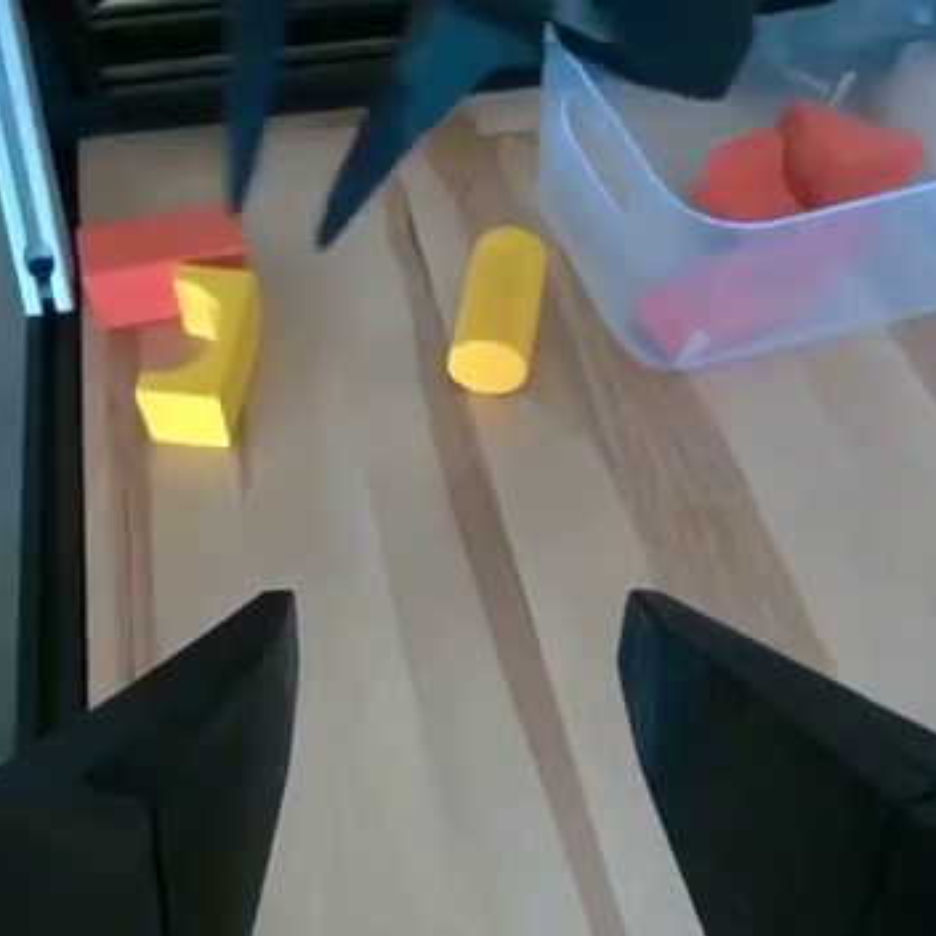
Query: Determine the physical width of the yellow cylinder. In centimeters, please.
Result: 3.1 cm
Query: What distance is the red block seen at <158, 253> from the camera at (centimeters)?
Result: 32.1 cm
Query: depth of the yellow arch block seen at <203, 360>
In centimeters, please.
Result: 30.2 cm
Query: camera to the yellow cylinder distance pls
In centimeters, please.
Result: 31.7 cm
